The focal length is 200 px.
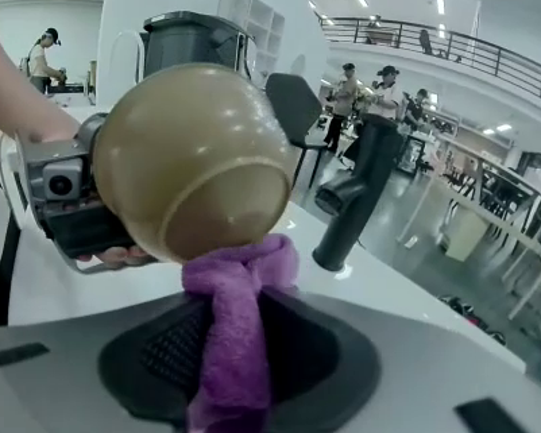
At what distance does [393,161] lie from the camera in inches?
7.47

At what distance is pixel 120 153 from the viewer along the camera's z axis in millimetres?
67

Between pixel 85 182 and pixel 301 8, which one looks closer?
pixel 85 182

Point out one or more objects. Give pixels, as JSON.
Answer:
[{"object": "bunched purple cloth", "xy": [236, 344]}]

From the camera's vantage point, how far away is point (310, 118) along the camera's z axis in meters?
1.066

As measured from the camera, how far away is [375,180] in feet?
0.652

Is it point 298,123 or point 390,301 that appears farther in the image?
point 298,123

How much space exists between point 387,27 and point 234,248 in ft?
20.430

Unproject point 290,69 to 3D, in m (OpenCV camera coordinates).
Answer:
(0.380, -2.267, 2.683)

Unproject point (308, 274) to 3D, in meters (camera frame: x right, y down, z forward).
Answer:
(0.047, 0.072, 0.252)

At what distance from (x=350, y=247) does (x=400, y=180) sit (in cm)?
308.8

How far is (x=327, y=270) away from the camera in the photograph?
260 millimetres

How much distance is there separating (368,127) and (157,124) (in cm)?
19.9

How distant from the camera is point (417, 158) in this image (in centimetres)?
335.6

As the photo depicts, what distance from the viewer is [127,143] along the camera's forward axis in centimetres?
6.6

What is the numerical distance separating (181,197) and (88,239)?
0.321ft

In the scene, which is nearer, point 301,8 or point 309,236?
point 309,236

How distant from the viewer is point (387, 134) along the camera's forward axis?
0.177 m
